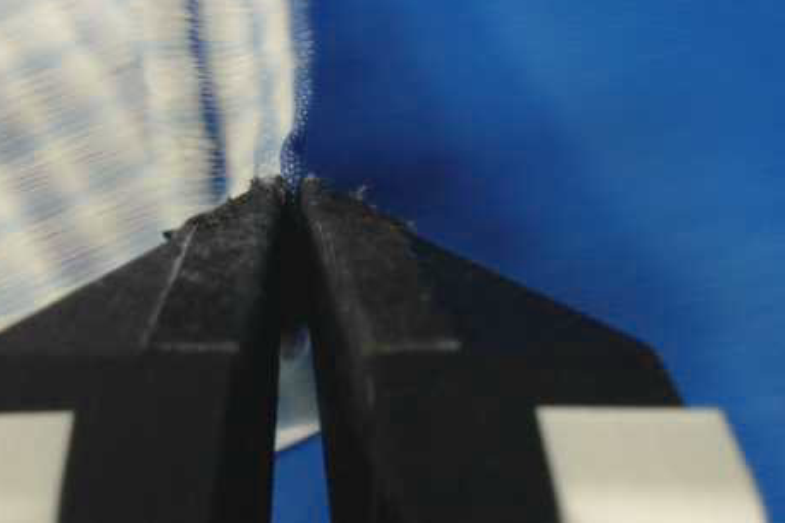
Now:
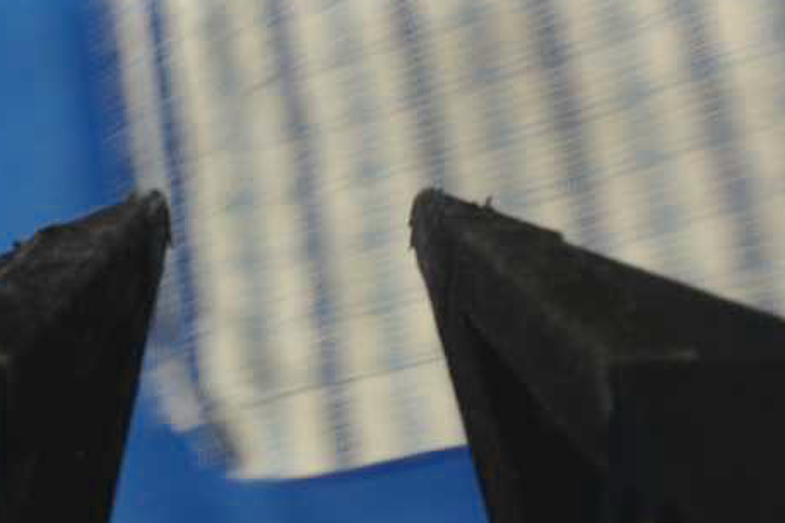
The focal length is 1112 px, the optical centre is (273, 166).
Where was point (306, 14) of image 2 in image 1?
out of view
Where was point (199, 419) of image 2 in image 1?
out of view
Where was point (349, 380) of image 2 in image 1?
out of view
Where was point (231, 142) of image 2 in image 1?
out of view
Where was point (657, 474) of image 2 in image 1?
on the gripper
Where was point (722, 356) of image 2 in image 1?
on the gripper
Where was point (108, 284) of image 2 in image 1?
on the gripper
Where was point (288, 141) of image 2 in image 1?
out of view
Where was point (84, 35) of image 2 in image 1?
out of view
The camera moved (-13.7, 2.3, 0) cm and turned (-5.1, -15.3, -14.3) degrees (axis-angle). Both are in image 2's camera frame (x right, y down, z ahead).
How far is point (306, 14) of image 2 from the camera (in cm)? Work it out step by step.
In image 1: out of view, so can't triangulate
Depth by eye ≈ 23.9 cm
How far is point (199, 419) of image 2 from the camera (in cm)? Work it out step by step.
In image 1: out of view, so can't triangulate
Depth by eye ≈ 23.4 cm
